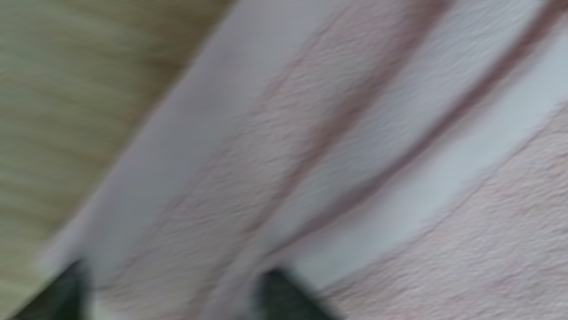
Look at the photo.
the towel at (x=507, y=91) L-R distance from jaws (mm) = right by 66
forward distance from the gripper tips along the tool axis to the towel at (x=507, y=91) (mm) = 22
